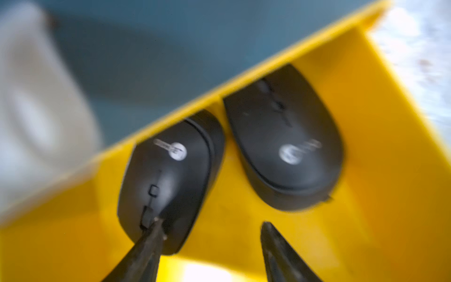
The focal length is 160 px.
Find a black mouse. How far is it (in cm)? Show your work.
Location: (174, 162)
Edge pixels: (130, 157), (206, 193)
Size in the image = √((206 - 130)² + (193 - 157)²) = 84 px
Physical size ≈ 5.5 cm
Distance = focal length × physical size / size in the image = 160 × 5.5 / 84 = 10.5 cm
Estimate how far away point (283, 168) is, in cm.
10.9
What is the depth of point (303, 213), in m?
0.132
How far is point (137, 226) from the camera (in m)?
0.104
